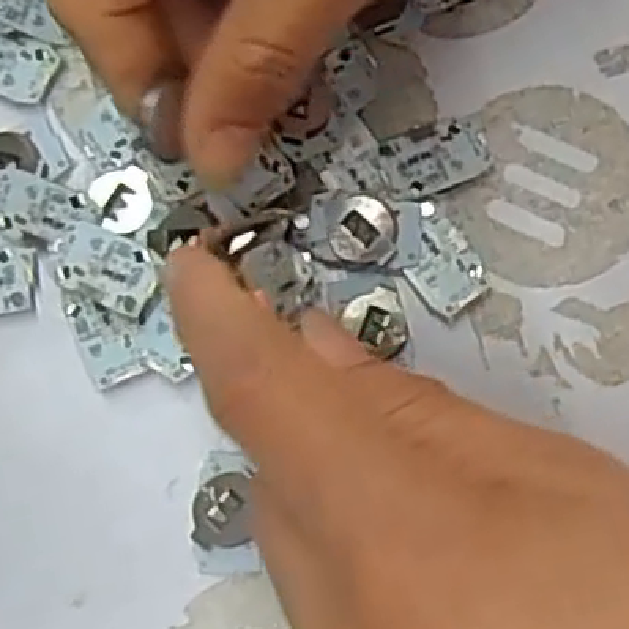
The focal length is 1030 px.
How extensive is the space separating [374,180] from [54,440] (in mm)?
108

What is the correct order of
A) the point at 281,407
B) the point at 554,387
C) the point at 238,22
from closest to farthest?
the point at 281,407
the point at 238,22
the point at 554,387

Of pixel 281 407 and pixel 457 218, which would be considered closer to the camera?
pixel 281 407

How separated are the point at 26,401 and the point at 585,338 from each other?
0.15 metres

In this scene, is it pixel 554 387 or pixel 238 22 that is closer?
pixel 238 22

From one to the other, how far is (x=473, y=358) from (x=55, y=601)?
0.12m

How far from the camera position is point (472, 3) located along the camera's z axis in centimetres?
28.0

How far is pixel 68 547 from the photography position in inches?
10.70

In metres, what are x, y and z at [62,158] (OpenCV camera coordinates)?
(-0.068, -0.043, 0.284)

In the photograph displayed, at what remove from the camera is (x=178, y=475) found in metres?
0.27

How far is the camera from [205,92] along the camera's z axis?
8.42 inches

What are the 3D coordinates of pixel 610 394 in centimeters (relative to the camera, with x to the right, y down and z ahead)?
(7.7, 2.1, 26.2)

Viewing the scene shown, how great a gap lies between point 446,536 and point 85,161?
16.7cm

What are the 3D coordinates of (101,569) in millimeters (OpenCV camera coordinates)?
(-54, 65, 270)

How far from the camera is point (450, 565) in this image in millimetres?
155

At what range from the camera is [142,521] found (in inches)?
10.66

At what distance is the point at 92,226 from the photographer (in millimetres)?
271

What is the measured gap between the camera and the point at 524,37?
27.8cm

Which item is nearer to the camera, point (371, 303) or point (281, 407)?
point (281, 407)

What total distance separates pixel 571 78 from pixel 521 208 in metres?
0.04

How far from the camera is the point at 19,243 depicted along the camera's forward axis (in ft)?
0.91

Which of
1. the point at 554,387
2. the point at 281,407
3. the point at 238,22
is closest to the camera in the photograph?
the point at 281,407

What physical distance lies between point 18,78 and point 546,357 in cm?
16.1
